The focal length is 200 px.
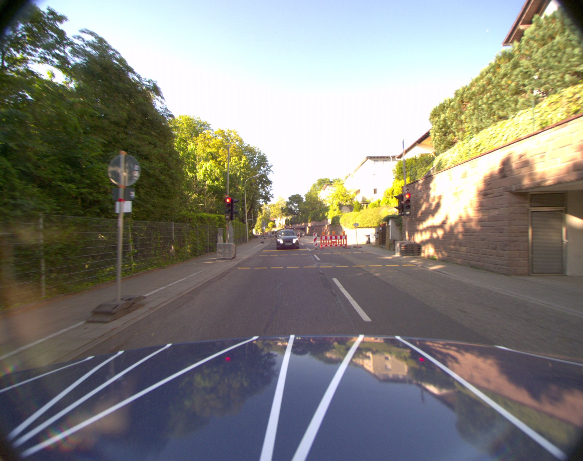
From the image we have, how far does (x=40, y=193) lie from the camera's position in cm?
496

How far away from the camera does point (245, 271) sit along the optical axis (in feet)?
28.1

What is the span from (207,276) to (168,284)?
1.33 m

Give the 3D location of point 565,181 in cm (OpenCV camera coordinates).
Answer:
(625, -117, 468)

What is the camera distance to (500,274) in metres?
6.26

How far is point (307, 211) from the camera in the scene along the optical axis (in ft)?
214

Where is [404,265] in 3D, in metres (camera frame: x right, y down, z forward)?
(4.90, 1.41, 8.94)

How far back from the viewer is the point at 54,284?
15.6 ft

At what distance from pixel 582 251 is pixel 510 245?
78.2 inches

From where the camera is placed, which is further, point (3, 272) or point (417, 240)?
point (417, 240)

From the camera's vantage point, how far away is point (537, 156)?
17.2ft

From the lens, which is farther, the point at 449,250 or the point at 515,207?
the point at 449,250

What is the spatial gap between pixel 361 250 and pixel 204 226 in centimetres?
1084

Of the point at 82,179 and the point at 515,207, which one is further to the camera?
the point at 515,207

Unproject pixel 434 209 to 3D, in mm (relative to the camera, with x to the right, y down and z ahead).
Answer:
(6321, -1042, 9125)

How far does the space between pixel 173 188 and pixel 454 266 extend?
11976 millimetres

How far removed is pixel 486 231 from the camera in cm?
667

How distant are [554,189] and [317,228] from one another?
39357mm

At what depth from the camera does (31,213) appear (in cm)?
419

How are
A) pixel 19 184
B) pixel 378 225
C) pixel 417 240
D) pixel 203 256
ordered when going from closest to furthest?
pixel 19 184, pixel 417 240, pixel 203 256, pixel 378 225

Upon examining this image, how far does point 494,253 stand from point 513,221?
1.08 meters

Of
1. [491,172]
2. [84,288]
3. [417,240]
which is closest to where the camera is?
[84,288]

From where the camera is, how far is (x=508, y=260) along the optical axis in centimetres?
601
